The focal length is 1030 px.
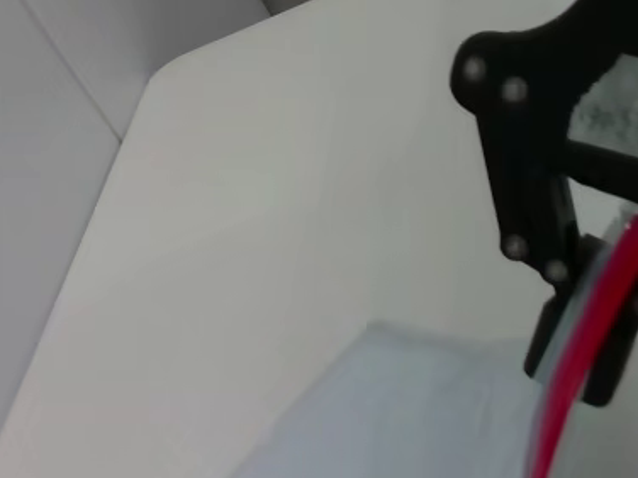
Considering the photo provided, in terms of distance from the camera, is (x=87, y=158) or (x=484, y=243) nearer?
(x=484, y=243)

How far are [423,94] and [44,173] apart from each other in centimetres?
23.1

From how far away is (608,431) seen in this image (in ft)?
1.238

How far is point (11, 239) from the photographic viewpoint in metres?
0.573

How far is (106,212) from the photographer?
0.654 m

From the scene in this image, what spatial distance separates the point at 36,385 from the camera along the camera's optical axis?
553 millimetres

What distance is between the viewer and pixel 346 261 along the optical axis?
0.502 meters

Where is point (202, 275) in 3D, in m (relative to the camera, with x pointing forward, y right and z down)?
(0.553, -0.062, 0.020)

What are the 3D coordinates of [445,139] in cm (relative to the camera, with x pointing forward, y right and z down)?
(53.5, 6.5, -5.1)

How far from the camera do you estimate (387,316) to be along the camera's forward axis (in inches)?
18.16

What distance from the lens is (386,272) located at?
0.482 m

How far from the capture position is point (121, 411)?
501 mm

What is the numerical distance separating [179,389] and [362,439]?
110 mm

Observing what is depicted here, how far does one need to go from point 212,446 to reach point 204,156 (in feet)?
0.793

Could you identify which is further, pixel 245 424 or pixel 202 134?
pixel 202 134

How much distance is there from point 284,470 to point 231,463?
0.089 feet

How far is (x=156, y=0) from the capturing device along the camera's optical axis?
32.09 inches

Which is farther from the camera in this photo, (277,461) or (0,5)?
(0,5)

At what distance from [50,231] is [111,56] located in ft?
0.543

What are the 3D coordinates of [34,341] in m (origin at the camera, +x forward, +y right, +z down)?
(0.577, -0.160, 0.058)

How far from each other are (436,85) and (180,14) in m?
0.345
